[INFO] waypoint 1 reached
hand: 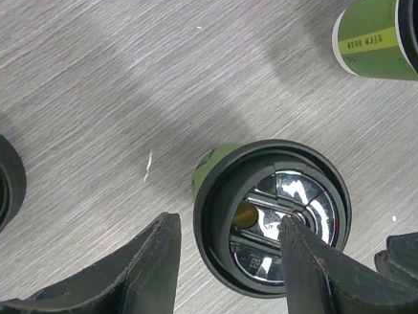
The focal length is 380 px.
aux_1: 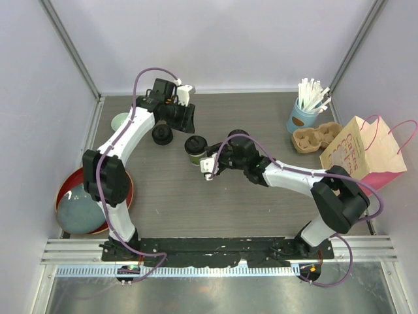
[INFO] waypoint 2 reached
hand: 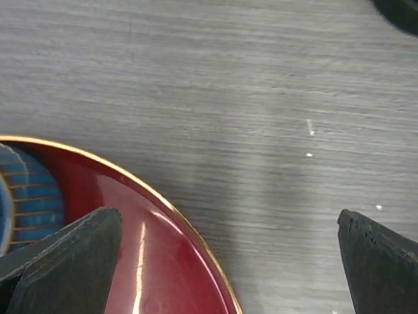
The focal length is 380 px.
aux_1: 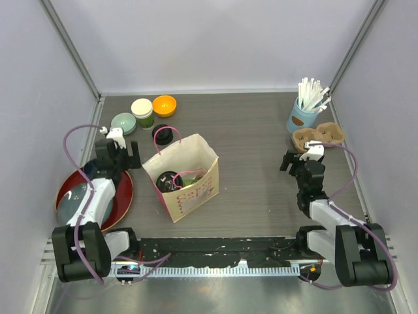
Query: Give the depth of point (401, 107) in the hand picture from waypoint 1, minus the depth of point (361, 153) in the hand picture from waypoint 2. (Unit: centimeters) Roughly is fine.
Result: 10 cm.
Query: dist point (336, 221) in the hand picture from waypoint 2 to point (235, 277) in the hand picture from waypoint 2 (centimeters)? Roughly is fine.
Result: 7 cm.
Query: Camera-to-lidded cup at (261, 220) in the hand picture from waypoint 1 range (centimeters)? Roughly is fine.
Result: 19 cm.
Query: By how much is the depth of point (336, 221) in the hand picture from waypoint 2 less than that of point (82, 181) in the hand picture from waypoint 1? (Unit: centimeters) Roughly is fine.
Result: 6 cm.
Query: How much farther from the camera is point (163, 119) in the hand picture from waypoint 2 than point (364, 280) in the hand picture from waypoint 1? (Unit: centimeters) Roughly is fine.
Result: 17 cm.
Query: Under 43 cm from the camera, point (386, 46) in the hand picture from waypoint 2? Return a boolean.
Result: True
